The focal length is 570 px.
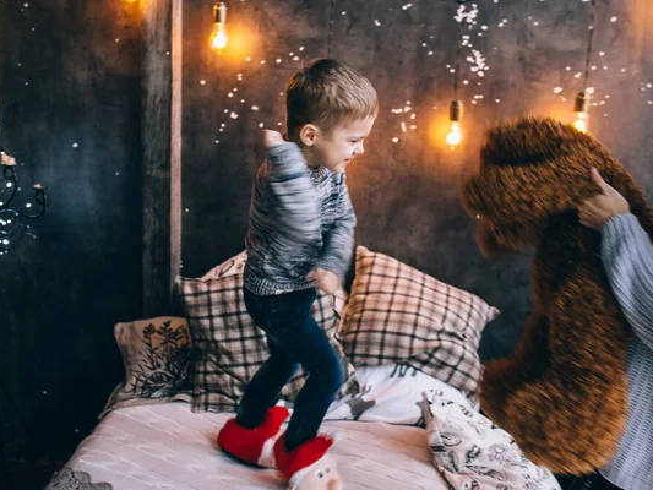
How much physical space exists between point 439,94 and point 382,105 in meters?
0.25

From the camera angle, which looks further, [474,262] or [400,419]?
[474,262]

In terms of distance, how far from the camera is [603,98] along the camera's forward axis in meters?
2.49

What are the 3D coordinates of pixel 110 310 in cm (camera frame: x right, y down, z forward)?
(-103, 31, 273)

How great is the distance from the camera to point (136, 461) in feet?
5.72

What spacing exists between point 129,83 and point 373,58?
1101 millimetres

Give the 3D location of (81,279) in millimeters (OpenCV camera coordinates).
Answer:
(-1165, 166, 2713)

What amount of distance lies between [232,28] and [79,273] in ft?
4.40

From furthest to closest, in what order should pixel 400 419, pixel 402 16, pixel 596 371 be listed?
pixel 402 16 → pixel 400 419 → pixel 596 371

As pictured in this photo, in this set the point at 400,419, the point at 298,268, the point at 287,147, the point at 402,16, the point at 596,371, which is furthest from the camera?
the point at 402,16

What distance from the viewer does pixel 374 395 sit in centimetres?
218

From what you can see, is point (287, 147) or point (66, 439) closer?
point (287, 147)

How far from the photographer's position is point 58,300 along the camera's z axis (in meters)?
2.73

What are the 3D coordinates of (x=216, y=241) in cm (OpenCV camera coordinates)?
(-51, -1, 267)

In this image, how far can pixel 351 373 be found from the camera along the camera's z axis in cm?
221

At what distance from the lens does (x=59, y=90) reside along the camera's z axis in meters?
2.59

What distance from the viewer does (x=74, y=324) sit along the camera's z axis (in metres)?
2.75

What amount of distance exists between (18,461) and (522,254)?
2602mm

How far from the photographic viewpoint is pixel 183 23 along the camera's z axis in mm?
2534

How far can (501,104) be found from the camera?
8.31 feet

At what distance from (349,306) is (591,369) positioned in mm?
1462

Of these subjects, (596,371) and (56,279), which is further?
(56,279)

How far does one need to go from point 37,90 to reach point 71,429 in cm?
162
